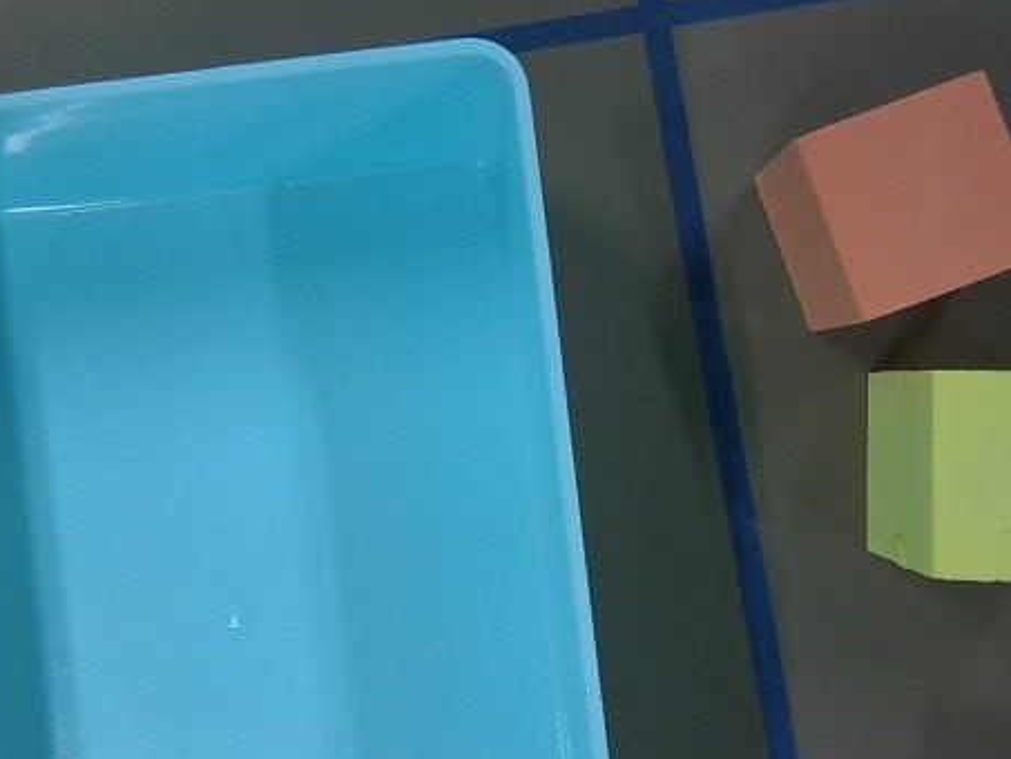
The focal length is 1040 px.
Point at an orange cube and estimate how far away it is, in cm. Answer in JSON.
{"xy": [902, 204], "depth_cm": 32.0}
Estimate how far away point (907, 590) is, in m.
0.37
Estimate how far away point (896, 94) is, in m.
0.38
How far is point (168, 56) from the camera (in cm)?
37.8
